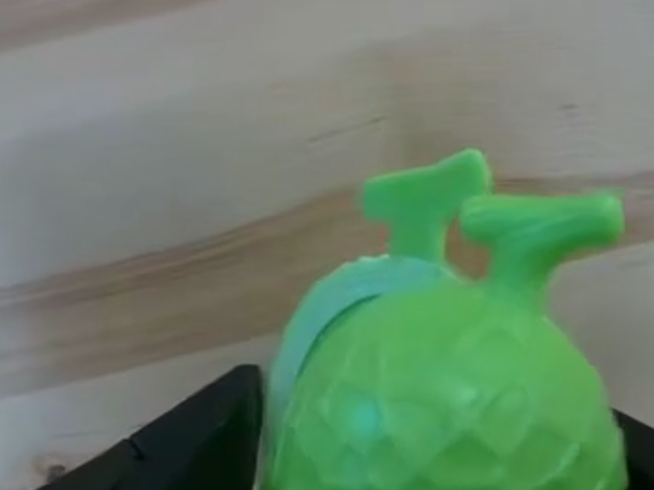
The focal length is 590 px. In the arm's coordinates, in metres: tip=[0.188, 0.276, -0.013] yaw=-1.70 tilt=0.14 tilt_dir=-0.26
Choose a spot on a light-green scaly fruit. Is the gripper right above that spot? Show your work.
Light-green scaly fruit: at (445, 453)
Where the gripper would land: (395, 397)
Gap right in the image: about 0.000 m
Gap up in the image: about 0.012 m (as if seen from straight overhead; perspective puts the point's pixel below the landing spot)
Image right, in the arm's axes = (cos(yaw), sin(yaw)) = (cos(-1.70), sin(-1.70)) = (-0.129, -0.992)
Image up, in the arm's axes = (-sin(yaw), cos(yaw)) = (0.992, -0.129)
Move = gap right * image right + gap up * image up = 0.000 * (-0.129, -0.992) + 0.012 * (0.992, -0.129) = (0.012, -0.002) m
New position = tip + move = (0.188, 0.276) + (0.012, -0.002) = (0.200, 0.274) m
Distance to move = sqrt(0.012^2 + (-0.002)^2) = 0.012 m
Lined up (within 0.02 m)? 0.012 < 0.02, so yes
